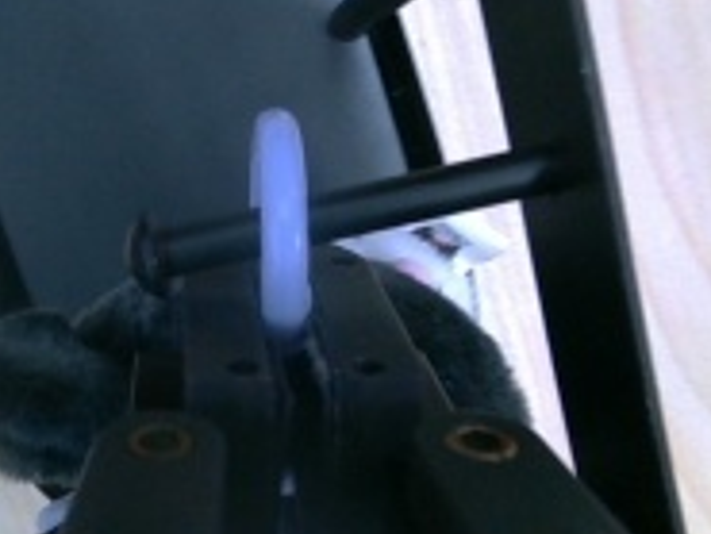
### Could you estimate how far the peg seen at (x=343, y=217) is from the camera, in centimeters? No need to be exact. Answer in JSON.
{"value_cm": 10}

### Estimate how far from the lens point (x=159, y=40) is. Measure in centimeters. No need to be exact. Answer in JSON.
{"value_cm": 25}

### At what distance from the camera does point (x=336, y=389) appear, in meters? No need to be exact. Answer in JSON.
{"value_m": 0.08}

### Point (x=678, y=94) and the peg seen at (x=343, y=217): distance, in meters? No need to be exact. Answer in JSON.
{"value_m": 0.21}

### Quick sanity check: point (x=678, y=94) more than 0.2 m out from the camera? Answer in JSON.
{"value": true}

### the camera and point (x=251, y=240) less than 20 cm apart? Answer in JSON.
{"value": true}

